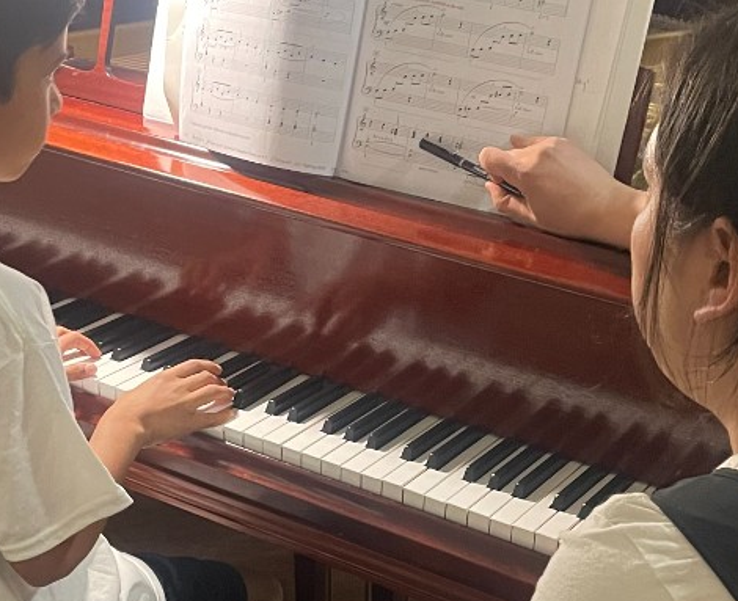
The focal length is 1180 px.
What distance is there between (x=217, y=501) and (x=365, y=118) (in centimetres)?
54

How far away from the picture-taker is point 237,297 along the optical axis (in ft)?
5.44

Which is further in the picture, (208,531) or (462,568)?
(208,531)

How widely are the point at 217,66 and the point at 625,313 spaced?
26.3 inches

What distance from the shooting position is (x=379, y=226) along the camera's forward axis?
1.46 meters

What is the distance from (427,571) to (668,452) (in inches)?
12.4

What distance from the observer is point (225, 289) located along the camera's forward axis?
166cm

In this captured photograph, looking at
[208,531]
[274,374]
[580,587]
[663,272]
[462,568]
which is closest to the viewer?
[580,587]

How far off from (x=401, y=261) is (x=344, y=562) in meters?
0.37

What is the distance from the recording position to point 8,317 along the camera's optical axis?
1.14m

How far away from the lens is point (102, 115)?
71.6 inches

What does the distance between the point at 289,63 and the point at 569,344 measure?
20.9 inches

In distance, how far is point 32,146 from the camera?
49.4 inches

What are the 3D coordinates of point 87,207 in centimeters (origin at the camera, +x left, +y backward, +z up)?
(42, -175, 14)

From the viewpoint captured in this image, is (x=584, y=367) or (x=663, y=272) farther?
(x=584, y=367)

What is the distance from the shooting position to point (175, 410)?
1479 mm

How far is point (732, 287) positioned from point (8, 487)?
72cm

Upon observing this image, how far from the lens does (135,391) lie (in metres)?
1.49

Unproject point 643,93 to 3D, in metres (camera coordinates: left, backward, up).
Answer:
(-0.34, -1.43, 0.25)

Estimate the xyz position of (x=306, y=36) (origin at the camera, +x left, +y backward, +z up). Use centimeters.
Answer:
(8, -155, 35)

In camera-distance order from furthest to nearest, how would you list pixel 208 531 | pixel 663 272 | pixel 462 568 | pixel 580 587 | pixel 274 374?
pixel 208 531 → pixel 274 374 → pixel 462 568 → pixel 663 272 → pixel 580 587

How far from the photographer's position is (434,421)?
155cm

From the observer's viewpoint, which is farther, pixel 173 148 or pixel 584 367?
pixel 173 148
